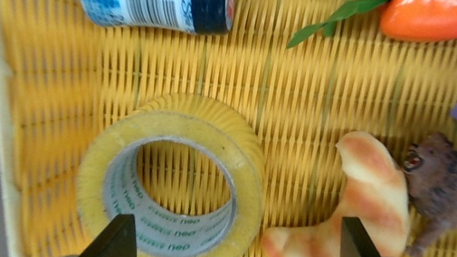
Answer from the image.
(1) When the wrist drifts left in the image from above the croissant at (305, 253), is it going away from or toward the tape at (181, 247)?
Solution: toward
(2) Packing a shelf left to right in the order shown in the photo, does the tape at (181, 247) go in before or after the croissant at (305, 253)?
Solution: before
